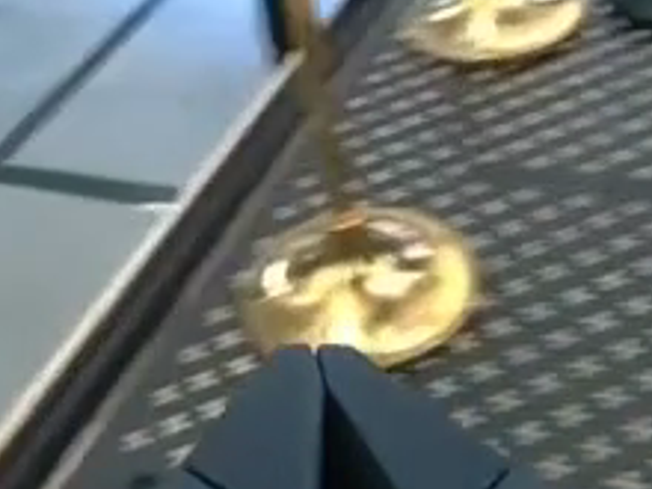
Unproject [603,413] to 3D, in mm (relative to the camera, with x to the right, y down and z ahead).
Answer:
(64, 39, 232)

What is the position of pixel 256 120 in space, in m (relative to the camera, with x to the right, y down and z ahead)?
(-0.042, -0.073, 0.563)

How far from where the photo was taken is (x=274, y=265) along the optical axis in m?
0.28

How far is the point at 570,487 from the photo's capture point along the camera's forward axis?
218 millimetres

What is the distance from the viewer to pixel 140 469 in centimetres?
24.7

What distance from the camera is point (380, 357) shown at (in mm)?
254

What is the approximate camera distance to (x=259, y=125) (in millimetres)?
563

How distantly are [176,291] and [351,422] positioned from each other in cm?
42.8

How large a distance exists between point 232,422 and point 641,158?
0.24m

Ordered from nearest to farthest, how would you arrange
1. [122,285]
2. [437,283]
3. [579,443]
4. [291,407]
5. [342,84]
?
[291,407], [579,443], [437,283], [342,84], [122,285]

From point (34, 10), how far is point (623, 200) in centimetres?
287.0

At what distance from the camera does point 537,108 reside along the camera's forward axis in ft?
1.08

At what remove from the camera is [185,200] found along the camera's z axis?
1.773ft

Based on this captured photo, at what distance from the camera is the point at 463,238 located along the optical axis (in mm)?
287

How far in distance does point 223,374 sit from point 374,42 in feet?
0.56

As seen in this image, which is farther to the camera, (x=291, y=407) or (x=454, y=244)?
(x=454, y=244)

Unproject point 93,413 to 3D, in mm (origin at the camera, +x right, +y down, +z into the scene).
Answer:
(-111, 80, 449)

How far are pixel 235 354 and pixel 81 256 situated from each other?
170.0cm

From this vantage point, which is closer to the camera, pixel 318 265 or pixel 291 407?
pixel 291 407

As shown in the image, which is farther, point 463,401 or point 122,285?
point 122,285

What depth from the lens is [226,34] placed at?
2501 millimetres

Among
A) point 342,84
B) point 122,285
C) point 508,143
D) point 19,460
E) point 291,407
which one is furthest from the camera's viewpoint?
point 122,285

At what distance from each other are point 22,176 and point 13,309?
1.529ft
